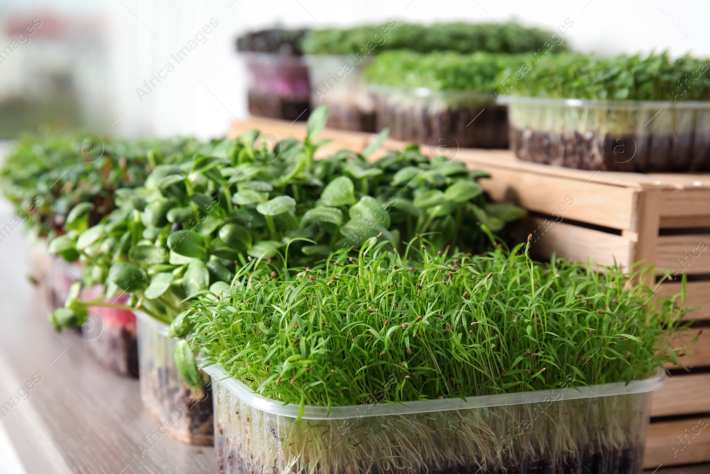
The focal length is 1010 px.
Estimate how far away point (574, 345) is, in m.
0.41
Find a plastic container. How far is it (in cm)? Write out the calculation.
Location: (171, 387)
Opposite edges: (136, 311), (201, 444)
Size in the image = sqrt((201 - 136)^2 + (444 - 311)^2) = 148 px
Actual size ≈ 7.4 cm
Depth = focal length * actual size / size in the image = 1010 * 7.4 / 148 = 50.5 cm
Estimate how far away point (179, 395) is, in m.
0.51
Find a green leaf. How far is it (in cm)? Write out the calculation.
Location: (364, 231)
Opposite edges: (340, 230), (391, 234)
Size in the image = sqrt((391 - 340)^2 + (234 - 230)^2) = 51 px
Actual size ≈ 2.3 cm
Depth = focal length * actual size / size in the image = 1010 * 2.3 / 51 = 45.5 cm
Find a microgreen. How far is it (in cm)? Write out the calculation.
Location: (434, 326)
Opposite edges: (196, 333), (679, 323)
Size in the image = sqrt((679 - 196)^2 + (333 - 323)^2) = 483 px
Actual size ≈ 19.7 cm
Depth = focal length * actual size / size in the image = 1010 * 19.7 / 483 = 41.2 cm
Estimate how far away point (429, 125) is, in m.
0.63
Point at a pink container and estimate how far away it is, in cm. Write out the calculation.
Location: (112, 333)
Opposite edges: (94, 286), (127, 375)
Size in the image = sqrt((127 - 94)^2 + (375 - 286)^2) = 95 px
Actual size ≈ 5.5 cm
Depth = focal length * actual size / size in the image = 1010 * 5.5 / 95 = 58.5 cm
